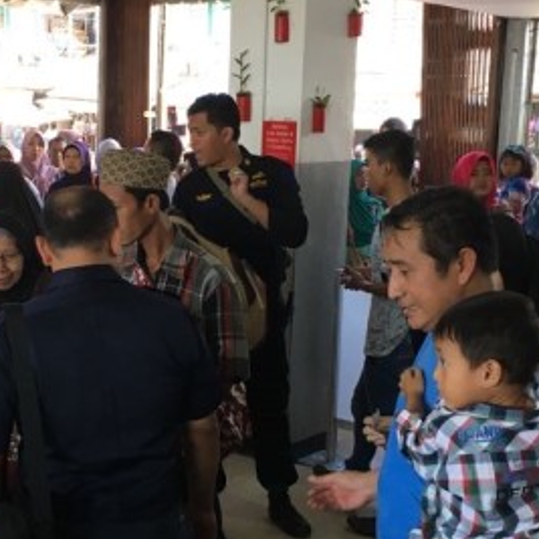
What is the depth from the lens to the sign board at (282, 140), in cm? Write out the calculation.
Edges: (289, 119), (289, 165)
True span across the view ~ 21.6 cm
Span in pixels = 165 - 119 = 46 px
Focal length ~ 1030 px
Distance from the camera = focal length * true span / span in pixels = 1030 * 21.6 / 46 = 483.7 cm
